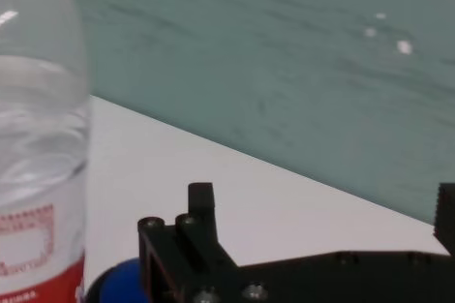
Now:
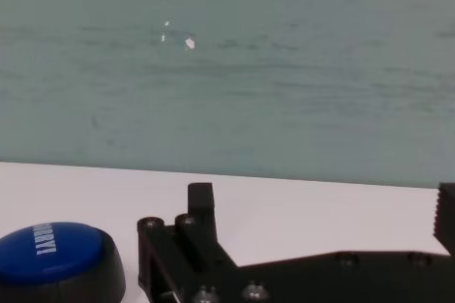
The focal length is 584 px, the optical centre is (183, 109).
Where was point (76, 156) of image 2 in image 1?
[235, 136]
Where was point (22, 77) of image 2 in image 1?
[196, 36]
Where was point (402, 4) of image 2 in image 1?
out of view
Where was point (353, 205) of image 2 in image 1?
out of view
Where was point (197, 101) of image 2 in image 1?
[393, 118]
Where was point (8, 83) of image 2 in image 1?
[180, 39]
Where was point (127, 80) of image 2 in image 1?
[312, 71]
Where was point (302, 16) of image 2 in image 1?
out of view
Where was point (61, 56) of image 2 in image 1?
[243, 24]
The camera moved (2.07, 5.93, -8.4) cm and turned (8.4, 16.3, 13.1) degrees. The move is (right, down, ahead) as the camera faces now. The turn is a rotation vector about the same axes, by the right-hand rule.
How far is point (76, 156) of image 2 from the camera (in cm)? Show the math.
Same point in image 1: (235, 136)
Lens distortion: small
Corrected for the turn = (235, 136) rotated by (-8.4, -16.3, -13.1) degrees = (83, 230)
Shift in y = 230 - 156 = 74 px
Pixels from centre = 230 - 109 = 121 px
Depth = (focal length · move down - pixels from centre · move ahead) / shift = (584 · 5.93 - 121 · (-8.4)) / 74 = (3463.12 - (-1016.4)) / 74 = 4479.52 / 74 = 60.5 cm
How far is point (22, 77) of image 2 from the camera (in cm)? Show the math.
Same point in image 1: (196, 36)
Lens distortion: small
Corrected for the turn = (196, 36) rotated by (-8.4, -16.3, -13.1) degrees = (20, 139)
Shift in y = 139 - 77 = 62 px
Pixels from centre = 139 - 109 = 30 px
Depth = (focal length · move down - pixels from centre · move ahead) / shift = (584 · 5.93 - 30 · (-8.4)) / 62 = (3463.12 - (-252)) / 62 = 3715.12 / 62 = 59.9 cm
